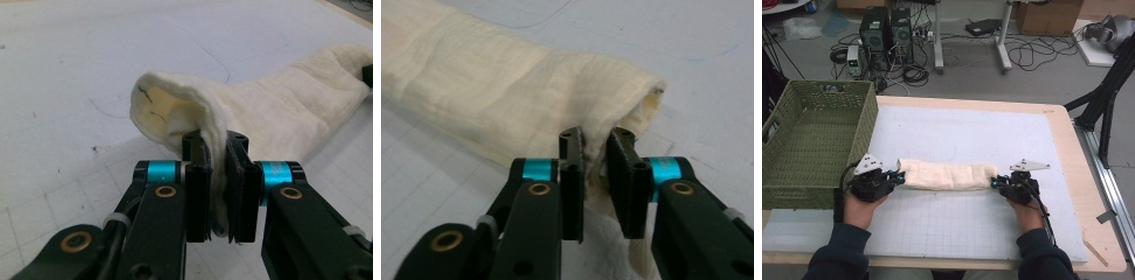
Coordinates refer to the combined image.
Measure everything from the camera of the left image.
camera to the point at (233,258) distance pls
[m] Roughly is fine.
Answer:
I'd estimate 0.15 meters.
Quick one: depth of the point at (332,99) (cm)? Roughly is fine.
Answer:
It's 22 centimeters away.
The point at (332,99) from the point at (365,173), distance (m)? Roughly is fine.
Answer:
approx 0.07 meters
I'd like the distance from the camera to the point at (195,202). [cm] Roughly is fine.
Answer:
Around 8 centimeters.
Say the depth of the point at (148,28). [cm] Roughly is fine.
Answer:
Somewhere near 30 centimeters.
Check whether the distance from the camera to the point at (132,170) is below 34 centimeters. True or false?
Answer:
True.
